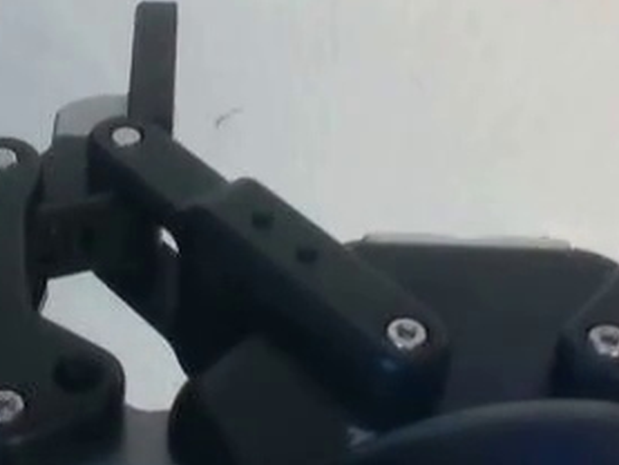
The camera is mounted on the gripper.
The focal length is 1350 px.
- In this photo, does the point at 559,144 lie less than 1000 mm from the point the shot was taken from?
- yes
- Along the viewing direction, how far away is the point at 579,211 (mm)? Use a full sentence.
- In camera coordinates, the point at 579,211 has a depth of 610 mm.
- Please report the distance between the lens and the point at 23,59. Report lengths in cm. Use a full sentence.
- The camera sees the point at 23,59 at a depth of 55.3 cm.
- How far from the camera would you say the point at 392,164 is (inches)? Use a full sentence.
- The camera sees the point at 392,164 at a depth of 23.3 in.
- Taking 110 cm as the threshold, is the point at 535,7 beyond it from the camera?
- no
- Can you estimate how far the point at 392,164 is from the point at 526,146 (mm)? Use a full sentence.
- The segment joining the point at 526,146 and the point at 392,164 has a length of 57 mm.
